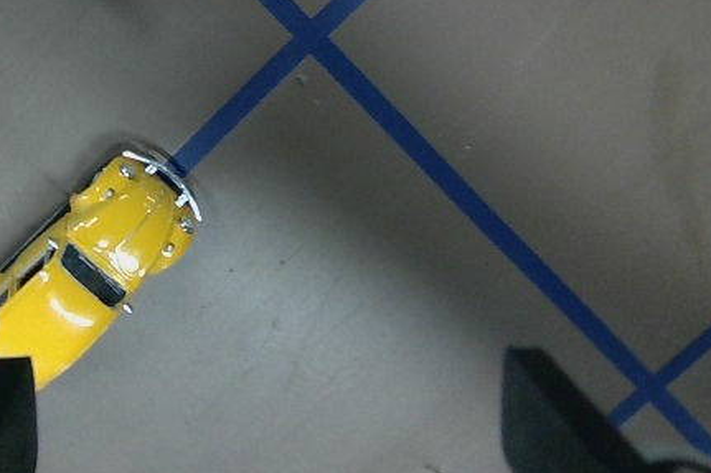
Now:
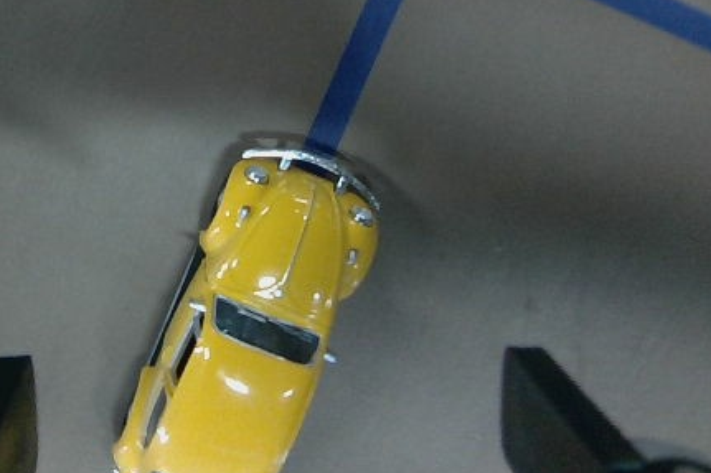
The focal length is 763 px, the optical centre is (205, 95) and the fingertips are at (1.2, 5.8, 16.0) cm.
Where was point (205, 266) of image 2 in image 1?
[68, 218]
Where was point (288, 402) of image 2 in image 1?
[87, 329]
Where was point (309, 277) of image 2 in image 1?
[135, 252]
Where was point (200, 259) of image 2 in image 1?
[66, 212]
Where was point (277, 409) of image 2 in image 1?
[78, 331]
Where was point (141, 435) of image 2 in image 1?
out of view
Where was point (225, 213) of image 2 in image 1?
[95, 188]
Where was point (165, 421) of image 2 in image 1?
out of view
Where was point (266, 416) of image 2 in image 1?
[69, 333]
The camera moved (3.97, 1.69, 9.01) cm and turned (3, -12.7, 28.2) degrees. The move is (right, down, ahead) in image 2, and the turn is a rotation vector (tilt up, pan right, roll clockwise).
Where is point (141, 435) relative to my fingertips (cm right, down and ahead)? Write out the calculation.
Match in image 1: out of view, so can't triangulate
Depth by eye ≈ 22.2 cm
Right of the camera = (x − centre x) × depth ÷ focal length = (141 − 205) × 22.2 ÷ 763 = -1.9 cm
Down from the camera = (y − centre y) × depth ÷ focal length = (435 − 95) × 22.2 ÷ 763 = 9.9 cm
From the fingertips = (right, down, depth) − fingertips = (-1.9, 9.9, 22.2) − (1.2, 5.8, 16.0) = (-3.1, 4.1, 6.2) cm
If I closed now, would that point be between the fingertips? no
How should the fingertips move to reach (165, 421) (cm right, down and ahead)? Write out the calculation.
Match in image 1: out of view, so can't triangulate
Depth by eye ≈ 20.7 cm
Right of the camera = (x − centre x) × depth ÷ focal length = (165 − 205) × 20.7 ÷ 763 = -1.1 cm
Down from the camera = (y − centre y) × depth ÷ focal length = (421 − 95) × 20.7 ÷ 763 = 8.8 cm
From the fingertips = (right, down, depth) − fingertips = (-1.1, 8.8, 20.7) − (1.2, 5.8, 16.0) = (-2.3, 3.0, 4.7) cm
If I closed now, would that point be between the fingertips? no
